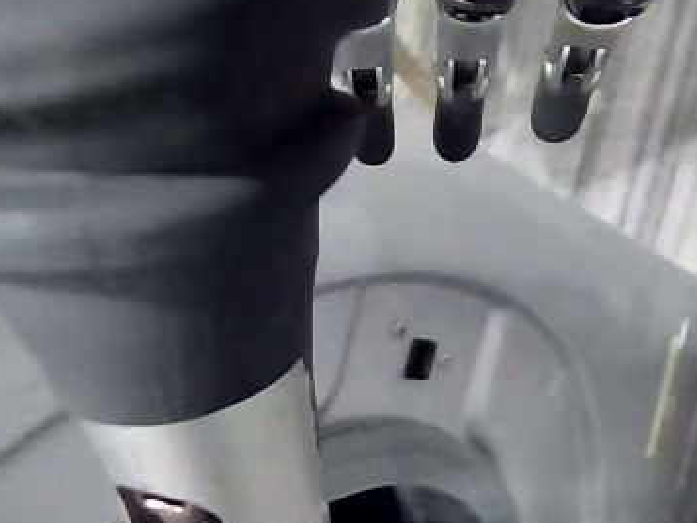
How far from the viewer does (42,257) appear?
5.9 cm

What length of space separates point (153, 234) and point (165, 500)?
0.04 meters

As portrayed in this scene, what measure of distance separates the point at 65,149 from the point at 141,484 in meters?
0.04

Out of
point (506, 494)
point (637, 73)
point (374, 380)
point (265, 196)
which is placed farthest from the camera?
point (637, 73)

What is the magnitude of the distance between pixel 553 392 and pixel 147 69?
0.923 feet

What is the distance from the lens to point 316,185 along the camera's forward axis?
66 mm

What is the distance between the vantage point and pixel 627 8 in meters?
0.10

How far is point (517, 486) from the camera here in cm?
28.3

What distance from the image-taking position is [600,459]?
345 millimetres

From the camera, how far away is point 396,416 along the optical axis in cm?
21.5

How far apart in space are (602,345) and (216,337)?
0.987ft

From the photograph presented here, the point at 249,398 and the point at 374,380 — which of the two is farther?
the point at 374,380

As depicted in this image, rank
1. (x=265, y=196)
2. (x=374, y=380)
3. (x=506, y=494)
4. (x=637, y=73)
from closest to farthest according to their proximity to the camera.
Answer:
(x=265, y=196)
(x=374, y=380)
(x=506, y=494)
(x=637, y=73)

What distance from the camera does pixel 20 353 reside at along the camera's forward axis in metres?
0.12

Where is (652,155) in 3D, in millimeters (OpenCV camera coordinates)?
(318, -110, 598)

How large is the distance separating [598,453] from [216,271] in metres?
0.34

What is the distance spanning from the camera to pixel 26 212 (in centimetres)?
5.8

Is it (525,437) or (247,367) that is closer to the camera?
(247,367)

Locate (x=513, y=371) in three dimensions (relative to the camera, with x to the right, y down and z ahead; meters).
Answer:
(0.076, 0.050, 0.262)

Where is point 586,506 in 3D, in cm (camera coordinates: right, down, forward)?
(14.4, 14.8, 33.9)

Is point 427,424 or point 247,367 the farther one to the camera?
point 427,424

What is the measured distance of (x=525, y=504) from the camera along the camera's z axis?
0.29m

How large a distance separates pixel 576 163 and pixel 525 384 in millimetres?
455
